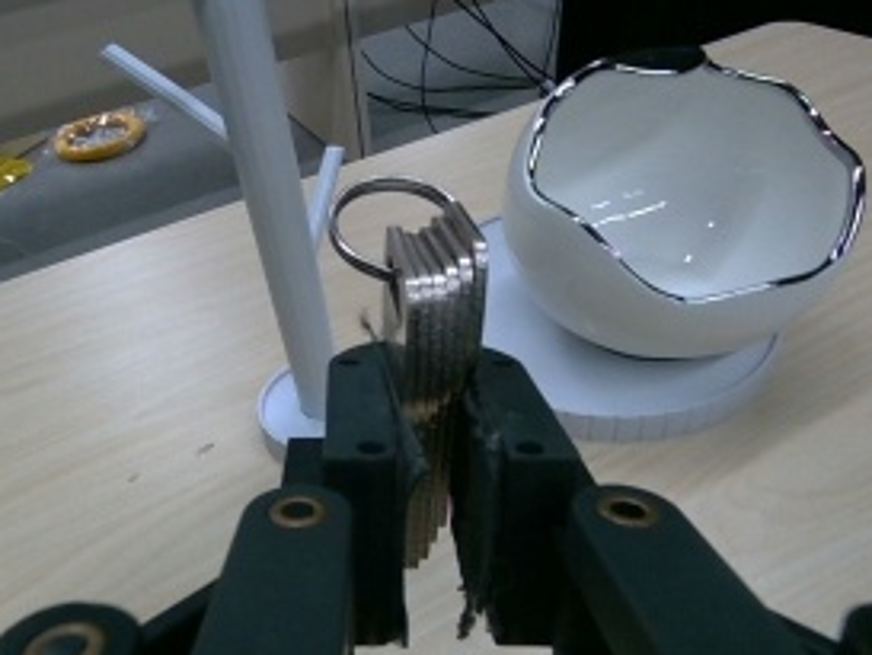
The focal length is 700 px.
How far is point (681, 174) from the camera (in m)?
0.328
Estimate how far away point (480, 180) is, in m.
0.466
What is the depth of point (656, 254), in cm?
32.4
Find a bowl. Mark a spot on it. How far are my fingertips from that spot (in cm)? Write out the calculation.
Where the fingertips would meet: at (423, 398), depth ≈ 11.4 cm
Bowl: at (685, 183), depth ≈ 32.7 cm
Forward = object depth - fingertip depth = 32.7 - 11.4 = 21.3 cm
Right of the fingertips ≈ 14.2 cm
Down from the fingertips ≈ -8.7 cm
Total distance = √(forward² + right² + down²) = √(21.3² + 14.2² + (-8.7)²) = 27.0 cm
